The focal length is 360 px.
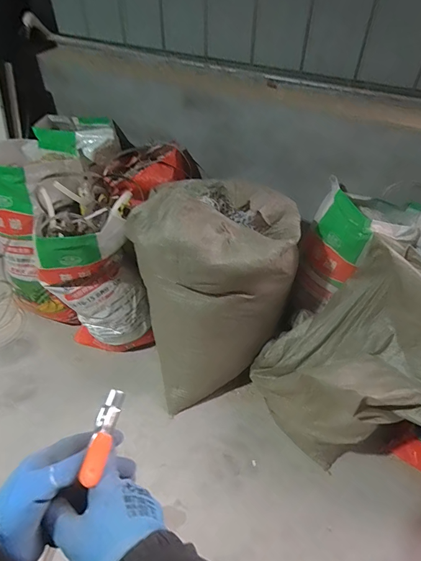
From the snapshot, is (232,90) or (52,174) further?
(232,90)

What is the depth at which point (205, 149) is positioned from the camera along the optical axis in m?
1.72

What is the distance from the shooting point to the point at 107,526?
33.6 centimetres

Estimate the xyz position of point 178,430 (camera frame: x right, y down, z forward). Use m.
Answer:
(-0.135, 0.636, 1.531)

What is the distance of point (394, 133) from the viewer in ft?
4.89

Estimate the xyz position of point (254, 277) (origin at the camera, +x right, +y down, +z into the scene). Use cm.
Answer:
(14.6, -0.9, 120.8)

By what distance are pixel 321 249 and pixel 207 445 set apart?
92.9cm

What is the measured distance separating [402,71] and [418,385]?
1.23 meters

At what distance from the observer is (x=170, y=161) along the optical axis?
5.371 feet

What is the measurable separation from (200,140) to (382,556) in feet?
5.87

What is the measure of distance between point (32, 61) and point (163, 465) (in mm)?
2186

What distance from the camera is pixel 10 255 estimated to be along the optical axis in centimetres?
158.9

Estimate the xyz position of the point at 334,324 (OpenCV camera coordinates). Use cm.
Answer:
(45.8, 16.2, 133.9)

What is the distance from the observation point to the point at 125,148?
1843 millimetres

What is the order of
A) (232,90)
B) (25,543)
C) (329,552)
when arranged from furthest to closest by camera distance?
(232,90), (329,552), (25,543)

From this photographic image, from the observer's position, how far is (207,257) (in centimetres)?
113.9

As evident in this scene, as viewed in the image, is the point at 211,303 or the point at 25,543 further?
the point at 211,303

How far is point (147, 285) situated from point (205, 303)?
1.108 ft

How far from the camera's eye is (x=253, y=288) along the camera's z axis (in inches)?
49.68

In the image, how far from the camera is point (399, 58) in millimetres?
1457

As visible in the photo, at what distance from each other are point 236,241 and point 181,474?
957 millimetres

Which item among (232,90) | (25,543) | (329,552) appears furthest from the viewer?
(232,90)
